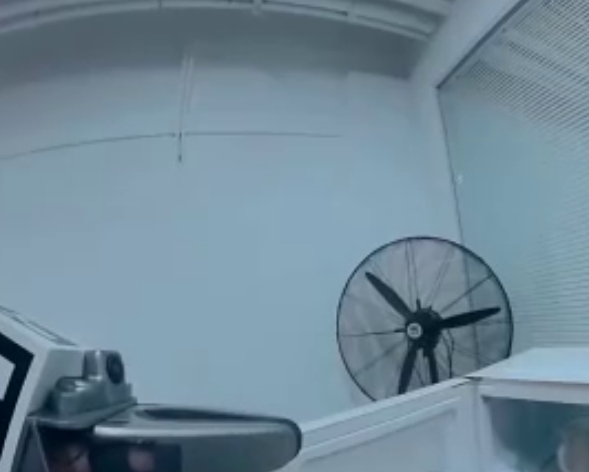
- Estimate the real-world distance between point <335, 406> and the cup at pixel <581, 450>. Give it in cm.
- Estimated: 130.1 centimeters.
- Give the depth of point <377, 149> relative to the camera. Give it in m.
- Depth: 1.906 meters.
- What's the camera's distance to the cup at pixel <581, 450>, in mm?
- Approximately 307 millimeters.
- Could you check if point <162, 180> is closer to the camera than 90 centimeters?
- No
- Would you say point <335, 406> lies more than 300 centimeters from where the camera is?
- No
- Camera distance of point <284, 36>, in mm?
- Approximately 2082 millimeters.
